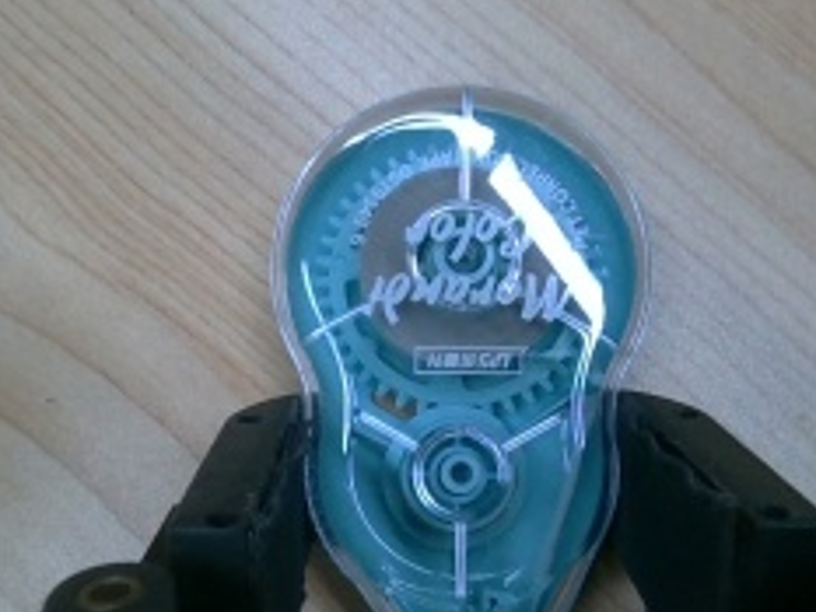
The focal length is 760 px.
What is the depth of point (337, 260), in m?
0.092
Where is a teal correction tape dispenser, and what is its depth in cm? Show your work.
Position in the image: (460, 260)
Edges: (312, 420), (613, 467)
Apparent size = √((613 − 312)² + (467 − 420)²) = 305 px
True size ≈ 3.6 cm
Distance from the camera = focal length × true size / apparent size = 760 × 3.6 / 305 = 9.0 cm
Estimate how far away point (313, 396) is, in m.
0.091
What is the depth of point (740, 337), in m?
0.114
